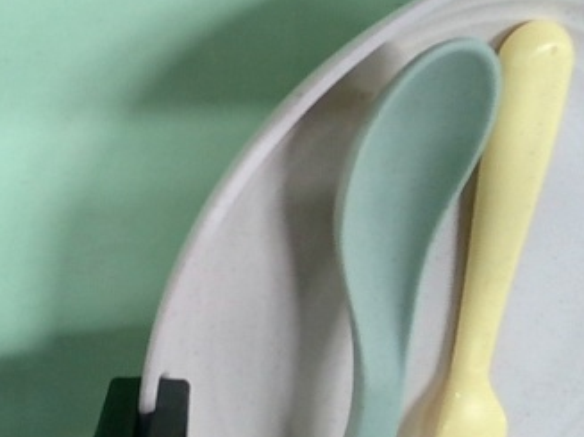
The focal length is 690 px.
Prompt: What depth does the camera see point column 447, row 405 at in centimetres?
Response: Roughly 20.8 cm.

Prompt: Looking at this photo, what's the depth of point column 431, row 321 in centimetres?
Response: I'd say 20.1 cm.

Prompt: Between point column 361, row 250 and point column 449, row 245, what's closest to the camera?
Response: point column 361, row 250

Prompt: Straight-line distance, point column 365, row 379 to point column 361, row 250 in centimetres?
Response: Estimated: 3.6 cm.

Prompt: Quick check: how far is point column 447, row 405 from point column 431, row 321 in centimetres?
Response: Approximately 2.6 cm.

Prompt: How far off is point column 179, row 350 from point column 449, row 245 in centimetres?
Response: ~8.2 cm

